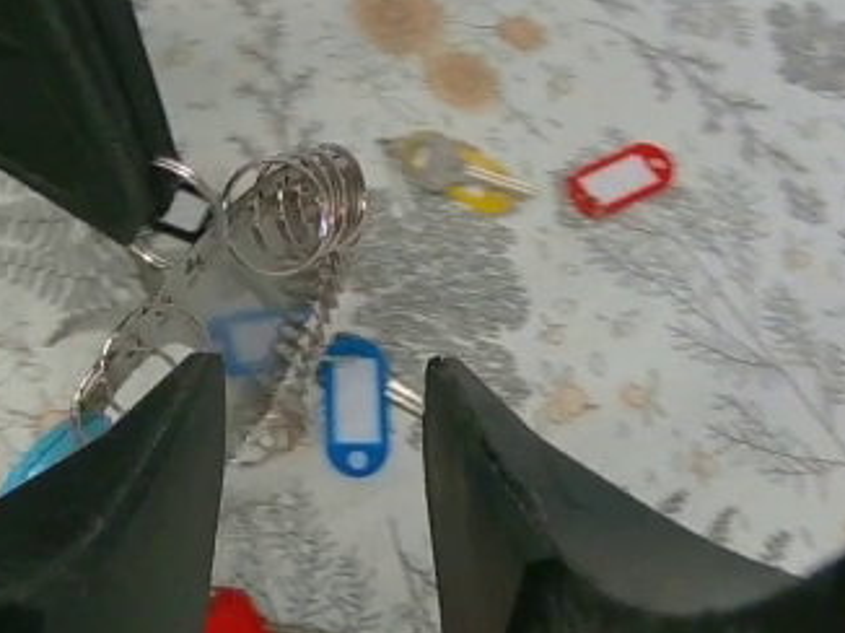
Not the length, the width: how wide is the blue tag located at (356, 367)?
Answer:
About 22 millimetres
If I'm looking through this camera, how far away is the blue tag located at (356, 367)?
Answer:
About 355 millimetres
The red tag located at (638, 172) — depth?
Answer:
About 404 millimetres
